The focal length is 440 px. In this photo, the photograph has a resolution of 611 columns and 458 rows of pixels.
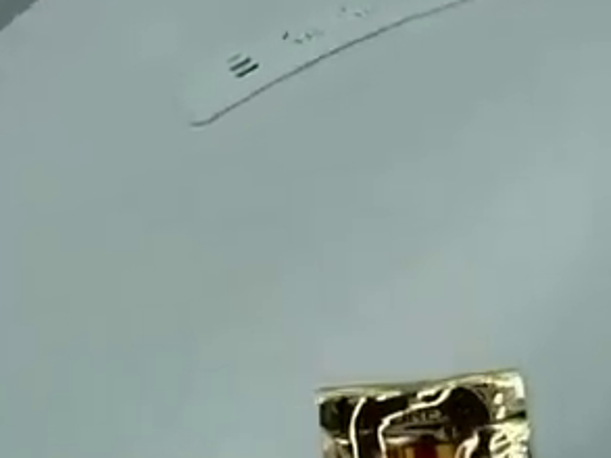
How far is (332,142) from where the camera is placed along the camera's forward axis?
0.191 m

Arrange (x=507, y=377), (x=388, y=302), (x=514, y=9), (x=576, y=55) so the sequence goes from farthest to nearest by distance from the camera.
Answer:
(x=514, y=9) > (x=576, y=55) > (x=388, y=302) > (x=507, y=377)

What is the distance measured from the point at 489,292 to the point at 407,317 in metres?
0.029

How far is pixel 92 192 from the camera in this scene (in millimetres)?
213

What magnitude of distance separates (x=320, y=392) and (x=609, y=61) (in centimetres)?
23.9

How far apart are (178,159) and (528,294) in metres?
0.166

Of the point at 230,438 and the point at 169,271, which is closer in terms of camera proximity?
the point at 230,438

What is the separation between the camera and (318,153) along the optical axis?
189mm

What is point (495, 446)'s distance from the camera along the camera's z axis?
0.108m

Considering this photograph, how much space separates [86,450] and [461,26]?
28.3cm

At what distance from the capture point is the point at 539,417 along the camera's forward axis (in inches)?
4.33

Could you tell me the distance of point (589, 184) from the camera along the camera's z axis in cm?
15.4

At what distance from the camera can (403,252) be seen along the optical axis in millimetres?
153

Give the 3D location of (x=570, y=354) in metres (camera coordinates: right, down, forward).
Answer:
(0.084, 0.039, 0.118)

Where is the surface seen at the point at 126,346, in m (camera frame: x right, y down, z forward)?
(-0.072, 0.041, 0.158)

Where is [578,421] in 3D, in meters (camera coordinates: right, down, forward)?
(0.081, 0.058, 0.106)

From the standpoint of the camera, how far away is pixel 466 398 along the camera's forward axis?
0.390 ft

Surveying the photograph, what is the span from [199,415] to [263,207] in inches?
3.28

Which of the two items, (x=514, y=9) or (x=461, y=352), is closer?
(x=461, y=352)

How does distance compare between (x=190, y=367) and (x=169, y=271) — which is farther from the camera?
(x=169, y=271)

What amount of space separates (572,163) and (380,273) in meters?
0.097

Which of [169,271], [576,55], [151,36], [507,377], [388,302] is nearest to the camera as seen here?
[507,377]

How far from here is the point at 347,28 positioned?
0.249 m
